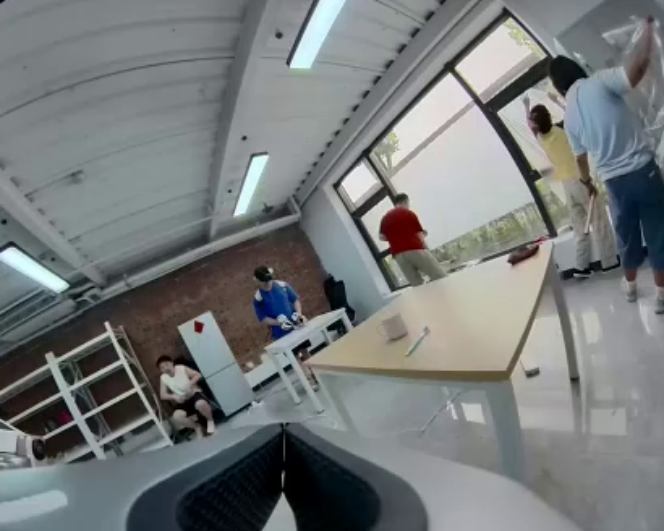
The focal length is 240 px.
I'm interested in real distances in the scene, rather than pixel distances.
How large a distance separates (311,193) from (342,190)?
1.773ft

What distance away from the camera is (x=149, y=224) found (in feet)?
8.334

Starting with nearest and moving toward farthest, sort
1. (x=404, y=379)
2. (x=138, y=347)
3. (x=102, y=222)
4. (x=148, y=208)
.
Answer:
1. (x=404, y=379)
2. (x=102, y=222)
3. (x=148, y=208)
4. (x=138, y=347)

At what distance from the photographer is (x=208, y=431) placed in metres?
2.340

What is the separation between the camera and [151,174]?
192.3 centimetres

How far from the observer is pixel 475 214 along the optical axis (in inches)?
110.41

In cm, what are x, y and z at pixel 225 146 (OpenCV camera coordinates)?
(-92.1, -111.6, 203.5)

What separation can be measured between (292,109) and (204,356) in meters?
3.090

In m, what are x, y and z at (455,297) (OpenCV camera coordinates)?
(0.539, 0.124, 1.028)

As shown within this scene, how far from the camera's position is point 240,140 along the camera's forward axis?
234.4cm

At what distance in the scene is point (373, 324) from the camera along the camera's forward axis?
4.286 ft

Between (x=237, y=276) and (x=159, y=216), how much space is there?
1.671 meters

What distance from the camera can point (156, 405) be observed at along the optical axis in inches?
99.88

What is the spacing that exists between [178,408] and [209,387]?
484mm

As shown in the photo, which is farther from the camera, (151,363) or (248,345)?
(248,345)

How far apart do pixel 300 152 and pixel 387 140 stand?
3.904 feet

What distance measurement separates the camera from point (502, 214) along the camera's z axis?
2.561 m

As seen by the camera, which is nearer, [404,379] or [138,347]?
[404,379]

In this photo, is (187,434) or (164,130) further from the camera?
(187,434)

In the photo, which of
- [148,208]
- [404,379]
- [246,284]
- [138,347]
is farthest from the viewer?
[246,284]

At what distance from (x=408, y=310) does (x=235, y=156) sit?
2.421 m

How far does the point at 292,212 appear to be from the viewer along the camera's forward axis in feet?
15.145

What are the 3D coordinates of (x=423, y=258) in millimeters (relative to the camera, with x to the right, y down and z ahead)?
(1032, -96, 2770)
